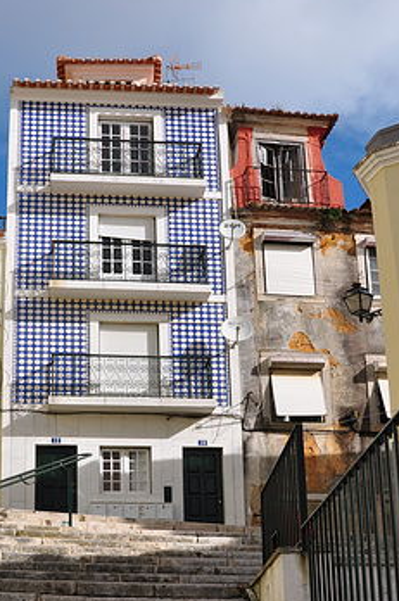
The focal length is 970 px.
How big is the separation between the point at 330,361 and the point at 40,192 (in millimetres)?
8656

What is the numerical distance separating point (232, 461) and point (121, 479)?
266 cm

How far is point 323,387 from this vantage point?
79.6 ft

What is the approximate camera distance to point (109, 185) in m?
25.2

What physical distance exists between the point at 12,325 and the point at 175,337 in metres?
4.06

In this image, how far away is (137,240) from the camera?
2508cm

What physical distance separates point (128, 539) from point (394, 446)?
9442mm

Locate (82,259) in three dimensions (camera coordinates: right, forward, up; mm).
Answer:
(-3015, 24802, 1043)

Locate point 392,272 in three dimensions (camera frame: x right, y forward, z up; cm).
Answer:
(340, 1738, 50)

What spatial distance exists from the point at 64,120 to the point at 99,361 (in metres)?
6.94

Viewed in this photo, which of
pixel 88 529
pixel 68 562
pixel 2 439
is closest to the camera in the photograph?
pixel 68 562

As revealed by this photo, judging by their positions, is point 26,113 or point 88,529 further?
point 26,113

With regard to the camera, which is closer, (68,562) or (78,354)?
(68,562)

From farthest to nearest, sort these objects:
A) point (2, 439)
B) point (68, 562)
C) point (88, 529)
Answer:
point (2, 439)
point (88, 529)
point (68, 562)

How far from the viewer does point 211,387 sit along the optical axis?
23884 millimetres

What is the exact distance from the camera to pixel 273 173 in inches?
1048

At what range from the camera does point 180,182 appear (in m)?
25.4

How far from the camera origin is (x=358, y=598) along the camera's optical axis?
5329 mm

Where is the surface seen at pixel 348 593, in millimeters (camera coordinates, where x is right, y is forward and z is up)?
(838, 5587, -1659)

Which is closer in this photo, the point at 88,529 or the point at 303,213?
the point at 88,529

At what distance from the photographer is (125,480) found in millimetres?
23059

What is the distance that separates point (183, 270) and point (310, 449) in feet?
18.0

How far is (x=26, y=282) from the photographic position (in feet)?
79.9
